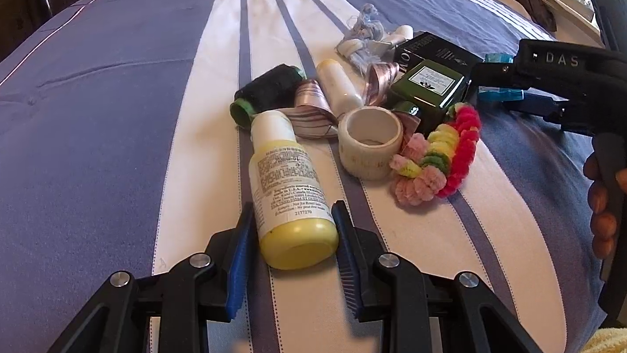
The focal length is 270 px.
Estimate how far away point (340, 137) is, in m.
0.14
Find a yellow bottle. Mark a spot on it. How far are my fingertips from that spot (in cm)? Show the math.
Where the fingertips would meet: pixel (295, 213), depth ~ 13.1 cm
Yellow bottle: pixel (298, 234), depth ~ 9.1 cm
Forward = object depth - fingertip depth = 9.1 - 13.1 = -4.0 cm
Right of the fingertips ~ 0.1 cm
Down from the fingertips ~ -0.3 cm
Total distance = sqrt(forward**2 + right**2 + down**2) = sqrt((-4.0)**2 + 0.1**2 + (-0.3)**2) = 4.0 cm
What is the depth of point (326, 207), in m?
0.10
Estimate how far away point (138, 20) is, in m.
0.33
